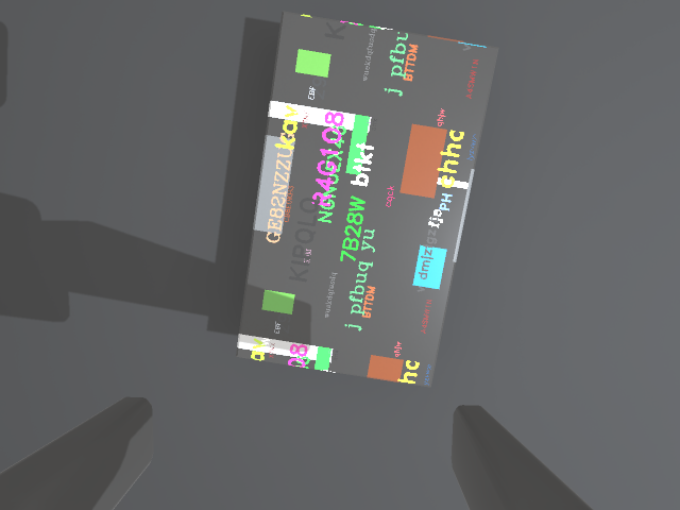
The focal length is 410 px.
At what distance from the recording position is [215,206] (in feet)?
0.551

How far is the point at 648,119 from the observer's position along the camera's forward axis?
0.162 m

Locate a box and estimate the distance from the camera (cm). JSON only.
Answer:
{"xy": [361, 197], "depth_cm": 14.4}

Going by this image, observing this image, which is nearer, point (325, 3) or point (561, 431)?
point (325, 3)

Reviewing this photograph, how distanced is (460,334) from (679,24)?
14.6 cm

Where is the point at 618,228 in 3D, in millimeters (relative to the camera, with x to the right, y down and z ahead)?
(113, -11, 168)

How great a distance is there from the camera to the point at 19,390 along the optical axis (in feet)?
0.587

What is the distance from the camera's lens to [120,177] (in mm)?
167

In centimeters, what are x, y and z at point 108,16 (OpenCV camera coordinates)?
(-8.9, -9.2, 15.9)

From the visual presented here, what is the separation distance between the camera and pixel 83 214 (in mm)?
169

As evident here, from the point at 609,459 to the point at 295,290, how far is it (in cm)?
15.8

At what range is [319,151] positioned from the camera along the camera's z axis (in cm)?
14.2

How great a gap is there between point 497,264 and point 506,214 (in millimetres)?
21

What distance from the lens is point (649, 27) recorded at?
158 millimetres

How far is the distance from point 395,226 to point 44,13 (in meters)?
0.158

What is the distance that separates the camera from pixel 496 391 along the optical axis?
177mm

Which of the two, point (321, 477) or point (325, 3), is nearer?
point (325, 3)

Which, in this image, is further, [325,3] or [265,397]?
[265,397]
